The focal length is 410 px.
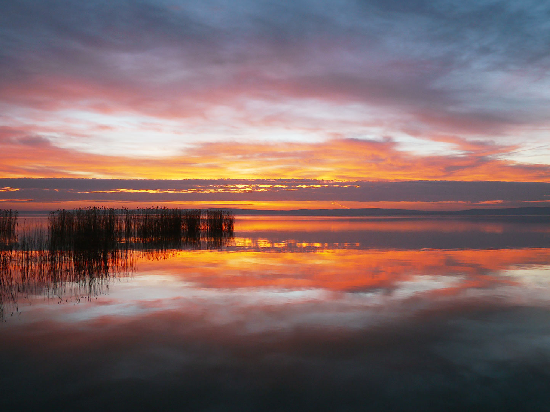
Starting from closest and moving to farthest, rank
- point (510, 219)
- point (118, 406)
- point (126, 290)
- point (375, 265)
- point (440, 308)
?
point (118, 406)
point (440, 308)
point (126, 290)
point (375, 265)
point (510, 219)

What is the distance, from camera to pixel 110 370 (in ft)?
11.5

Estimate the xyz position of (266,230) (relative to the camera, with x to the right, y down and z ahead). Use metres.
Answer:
(-0.56, 1.54, 25.04)

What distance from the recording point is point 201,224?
86.1 ft

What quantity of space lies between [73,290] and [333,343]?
4.77 metres

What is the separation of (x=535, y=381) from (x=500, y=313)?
226 centimetres

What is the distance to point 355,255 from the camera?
11.8m

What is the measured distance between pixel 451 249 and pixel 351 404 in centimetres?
1200

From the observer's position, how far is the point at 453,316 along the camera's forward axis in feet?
17.3

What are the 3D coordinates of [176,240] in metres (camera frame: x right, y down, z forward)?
(-4.21, 1.50, 17.46)

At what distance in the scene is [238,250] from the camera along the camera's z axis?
13.4 meters

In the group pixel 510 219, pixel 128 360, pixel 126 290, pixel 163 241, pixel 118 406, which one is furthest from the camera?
pixel 510 219

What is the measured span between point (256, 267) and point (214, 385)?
6145 mm

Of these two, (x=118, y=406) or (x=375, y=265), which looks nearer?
(x=118, y=406)

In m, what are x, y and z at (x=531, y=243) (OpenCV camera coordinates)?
(9.88, 1.44, 15.96)

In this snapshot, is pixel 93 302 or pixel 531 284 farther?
pixel 531 284

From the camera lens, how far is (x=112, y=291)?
6.77 meters

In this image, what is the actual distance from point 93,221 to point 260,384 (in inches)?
443

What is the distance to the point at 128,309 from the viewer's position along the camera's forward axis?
5.55 m

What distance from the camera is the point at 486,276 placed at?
834 centimetres

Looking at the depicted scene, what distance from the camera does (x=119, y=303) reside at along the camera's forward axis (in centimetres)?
591

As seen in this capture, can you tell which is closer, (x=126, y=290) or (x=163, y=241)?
(x=126, y=290)

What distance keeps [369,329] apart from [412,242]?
1217 centimetres
